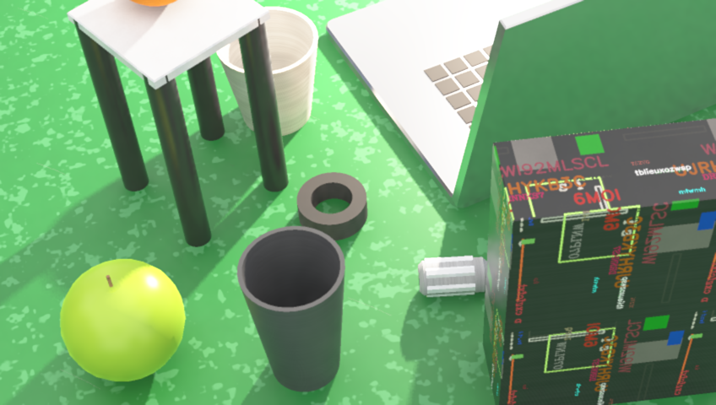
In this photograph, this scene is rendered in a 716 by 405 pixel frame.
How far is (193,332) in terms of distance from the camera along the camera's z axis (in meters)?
0.821

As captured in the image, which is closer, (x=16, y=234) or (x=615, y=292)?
(x=615, y=292)

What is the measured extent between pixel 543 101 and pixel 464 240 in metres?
0.131

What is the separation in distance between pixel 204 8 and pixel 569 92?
0.258 metres

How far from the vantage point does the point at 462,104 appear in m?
0.942

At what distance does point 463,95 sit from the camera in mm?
949

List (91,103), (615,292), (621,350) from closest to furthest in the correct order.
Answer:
(615,292) < (621,350) < (91,103)

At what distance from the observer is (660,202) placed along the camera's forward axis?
24.12 inches

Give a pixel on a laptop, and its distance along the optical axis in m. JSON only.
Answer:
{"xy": [526, 72], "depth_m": 0.742}

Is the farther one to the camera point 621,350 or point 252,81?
point 252,81

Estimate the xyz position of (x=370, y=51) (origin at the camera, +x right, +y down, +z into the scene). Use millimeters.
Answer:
(11, -131, 993)

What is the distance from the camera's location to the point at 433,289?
0.814 m

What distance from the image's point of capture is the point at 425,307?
825 mm

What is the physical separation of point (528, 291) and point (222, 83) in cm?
42.7

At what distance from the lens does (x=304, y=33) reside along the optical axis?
0.929 metres

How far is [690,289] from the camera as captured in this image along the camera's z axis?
2.212ft

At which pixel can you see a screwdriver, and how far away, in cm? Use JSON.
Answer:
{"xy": [452, 276], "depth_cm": 81.3}

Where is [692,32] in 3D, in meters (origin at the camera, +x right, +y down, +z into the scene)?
(0.235, -0.120, 0.808)

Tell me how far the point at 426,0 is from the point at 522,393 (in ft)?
1.396
